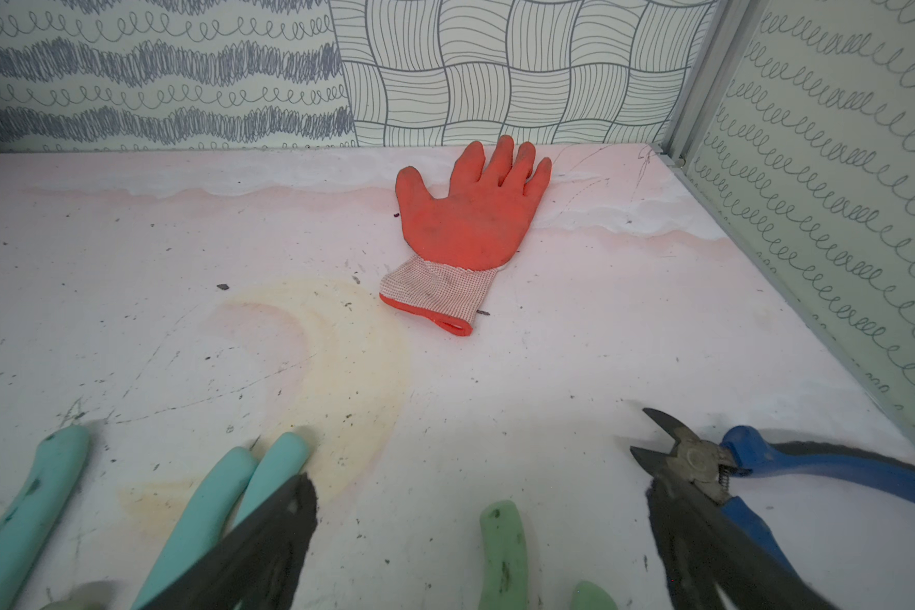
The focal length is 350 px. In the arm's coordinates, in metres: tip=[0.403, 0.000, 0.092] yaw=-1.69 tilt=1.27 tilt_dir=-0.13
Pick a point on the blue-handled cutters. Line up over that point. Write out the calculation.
Blue-handled cutters: pixel (843, 468)
Spot straight below the gripper: (469, 559)
Offset right in the image ≈ 0.174 m
Offset up in the image ≈ 0.033 m
Image right, in the arm's axes = (cos(yaw), sin(yaw)) = (cos(-1.69), sin(-1.69)) = (-0.119, -0.993)
Image up, in the arm's axes = (-sin(yaw), cos(yaw)) = (0.993, -0.119)
Move = offset right × image right + offset up × image up = 0.174 × (-0.119, -0.993) + 0.033 × (0.993, -0.119) = (0.012, -0.177) m
New position = tip + move = (0.403, 0.000) + (0.012, -0.177) = (0.415, -0.177) m
Length of the move = √(0.012² + (-0.177)²) = 0.177 m
Already lined up (within 0.02 m)? 0.177 ≥ 0.02, so no
